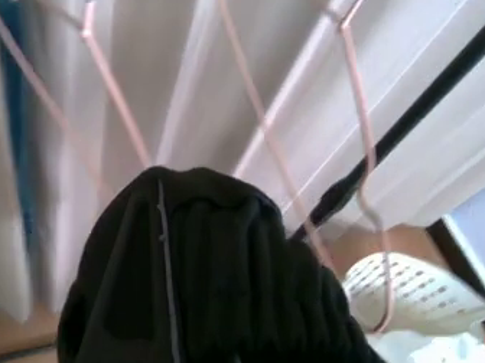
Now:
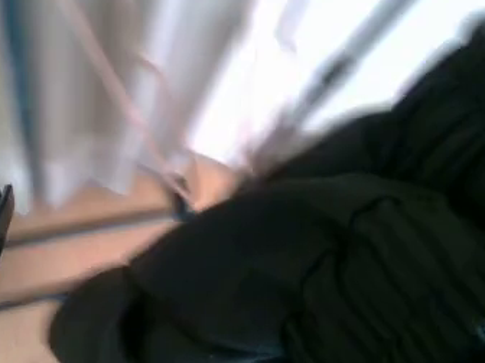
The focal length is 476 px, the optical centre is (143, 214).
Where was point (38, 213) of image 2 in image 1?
[40, 319]
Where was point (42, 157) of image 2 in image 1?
[46, 266]
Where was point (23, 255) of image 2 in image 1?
out of view
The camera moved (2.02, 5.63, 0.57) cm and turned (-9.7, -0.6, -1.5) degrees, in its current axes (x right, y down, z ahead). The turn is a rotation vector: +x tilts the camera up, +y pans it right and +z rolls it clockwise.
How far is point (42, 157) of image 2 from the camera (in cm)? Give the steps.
In image 1: (46, 266)
Lens distortion: small
Corrected for the turn = (46, 266) rotated by (9.7, 0.6, 1.5) degrees = (51, 183)
Shift in y = 183 − 157 = 26 px
Pixels from centre = 183 − 214 = -31 px
Depth = (focal length × move down − pixels from centre × move ahead) ÷ shift = (476 × 5.63 − (-31) × 0.57) ÷ 26 = (2679.88 − (-17.67)) ÷ 26 = 2697.55 ÷ 26 = 103.8 cm
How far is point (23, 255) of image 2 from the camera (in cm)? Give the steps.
In image 1: out of view, so can't triangulate
Depth ≈ 128.7 cm
